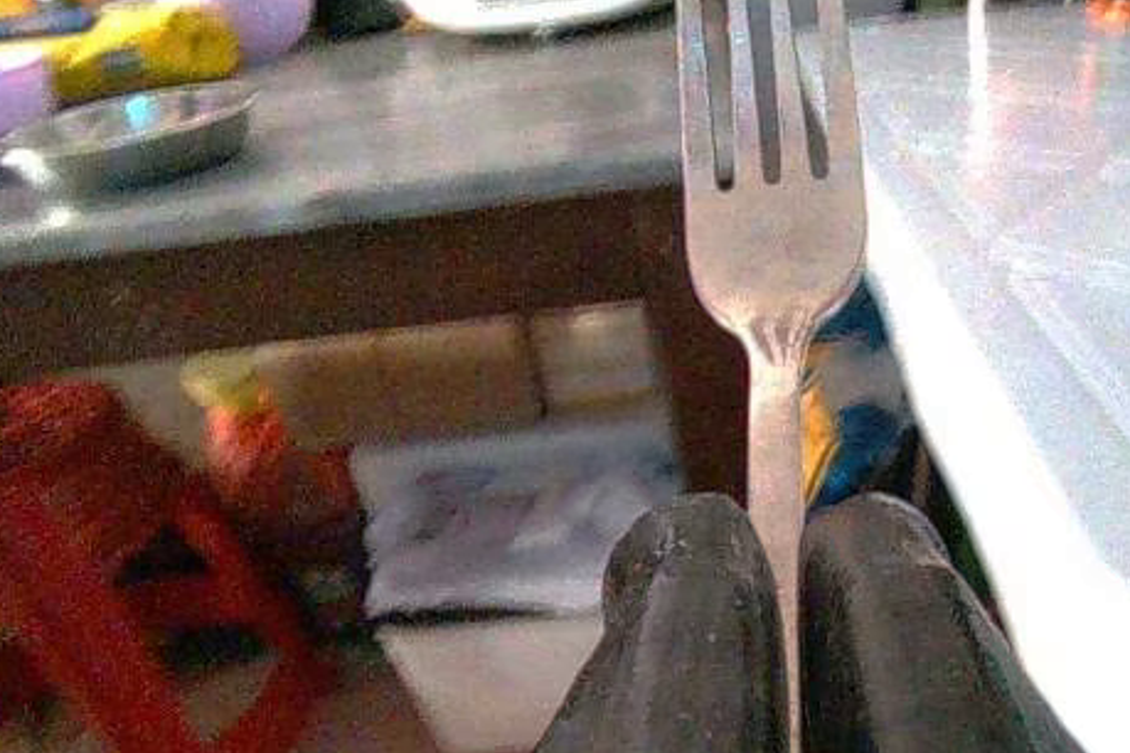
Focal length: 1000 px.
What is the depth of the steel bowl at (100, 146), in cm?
58.3
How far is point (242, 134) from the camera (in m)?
0.61
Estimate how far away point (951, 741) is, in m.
0.06
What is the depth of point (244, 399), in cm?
114.5
